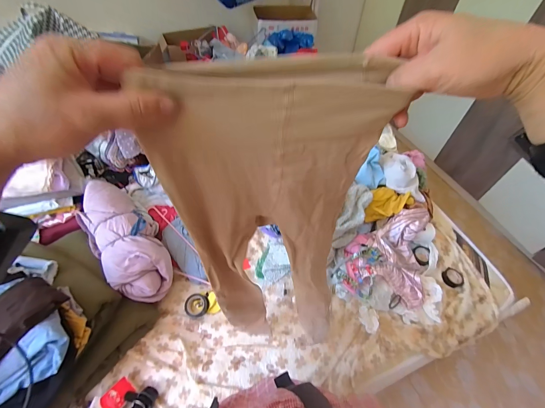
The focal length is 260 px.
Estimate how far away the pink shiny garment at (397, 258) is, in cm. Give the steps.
Edges: (415, 208), (408, 309)
Actual size ~ 35.0 cm
Size in the image = sqrt((415 - 408)**2 + (309 - 208)**2) = 101 px
Distance = focal length * actual size / size in the image = 260 * 35.0 / 101 = 90.1 cm
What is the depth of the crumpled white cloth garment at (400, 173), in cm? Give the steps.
Edges: (383, 154), (424, 201)
Actual size ~ 24.4 cm
Size in the image = sqrt((424 - 383)**2 + (201 - 154)**2) = 62 px
Distance = focal length * actual size / size in the image = 260 * 24.4 / 62 = 102.3 cm
